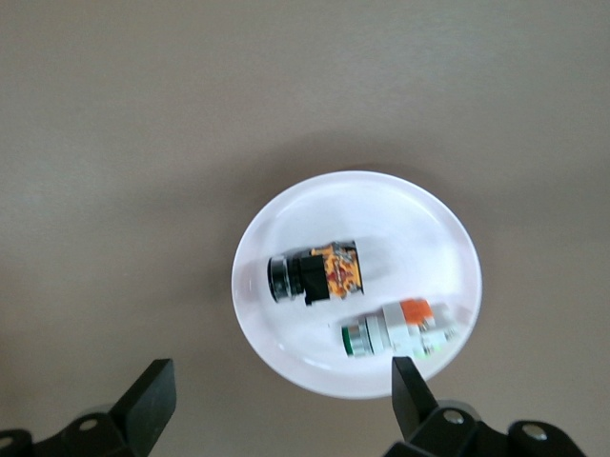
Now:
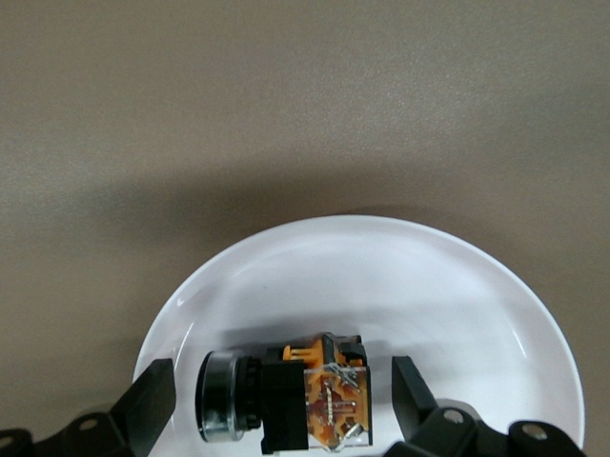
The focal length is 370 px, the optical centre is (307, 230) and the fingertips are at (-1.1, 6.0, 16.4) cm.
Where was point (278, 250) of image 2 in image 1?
[303, 196]
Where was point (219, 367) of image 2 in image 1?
[278, 263]
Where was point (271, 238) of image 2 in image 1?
[297, 190]
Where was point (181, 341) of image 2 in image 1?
[254, 255]
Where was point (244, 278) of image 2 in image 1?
[284, 215]
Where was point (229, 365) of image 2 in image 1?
[282, 262]
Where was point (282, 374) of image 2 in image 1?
[312, 262]
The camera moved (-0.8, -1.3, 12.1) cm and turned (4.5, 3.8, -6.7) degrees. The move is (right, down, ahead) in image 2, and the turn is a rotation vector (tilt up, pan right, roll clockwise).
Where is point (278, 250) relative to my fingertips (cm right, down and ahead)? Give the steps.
Match in image 1: (303, 196)
Lens distortion: small
Corrected for the turn = (303, 196) rotated by (-4.5, -3.8, 6.7) degrees = (281, 223)
Disparity in y = 223 − 250 = -27 px
Pixels from centre = 223 − 230 = -7 px
Depth = (focal length × move down − pixels from centre × move ahead) / disparity = (370 × (-1.3) − (-7) × 12.1) / (-27) = (-481 − (-84.7)) / (-27) = -396.3 / (-27) = 14.7 cm
Right of the camera = (x − centre x) × depth / focal length = (278 − 307) × 14.7 / 370 = -1.2 cm
Down from the camera = (y − centre y) × depth / focal length = (250 − 230) × 14.7 / 370 = 0.8 cm
From the fingertips = (right, down, depth) − fingertips = (-1.2, 0.8, 14.7) − (-1.1, 6.0, 16.4) = (-0.1, -5.2, -1.7) cm
Would closing now pinch that exact spot? no
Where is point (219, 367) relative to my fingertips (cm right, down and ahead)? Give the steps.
Match in image 1: (278, 263)
Lens distortion: small
Corrected for the turn = (278, 263) rotated by (-4.5, -3.8, 6.7) degrees = (247, 288)
Disparity in y = 288 − 367 = -79 px
Pixels from centre = 288 − 230 = 58 px
Depth = (focal length × move down − pixels from centre × move ahead) / disparity = (370 × (-1.3) − 58 × 12.1) / (-79) = (-481 − 701.8) / (-79) = -1182.8 / (-79) = 15.0 cm
Right of the camera = (x − centre x) × depth / focal length = (219 − 307) × 15.0 / 370 = -3.6 cm
Down from the camera = (y − centre y) × depth / focal length = (367 − 230) × 15.0 / 370 = 5.6 cm
From the fingertips = (right, down, depth) − fingertips = (-3.6, 5.6, 15.0) − (-1.1, 6.0, 16.4) = (-2.5, -0.4, -1.4) cm
Would closing now pinch that exact spot? maybe
